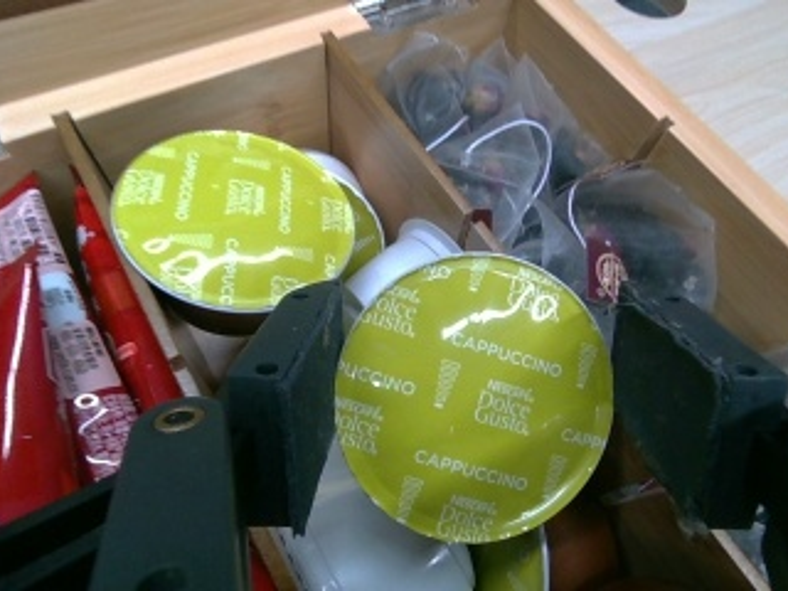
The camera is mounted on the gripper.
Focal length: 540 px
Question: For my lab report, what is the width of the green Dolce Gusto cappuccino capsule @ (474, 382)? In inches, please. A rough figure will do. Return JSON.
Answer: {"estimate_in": 2}

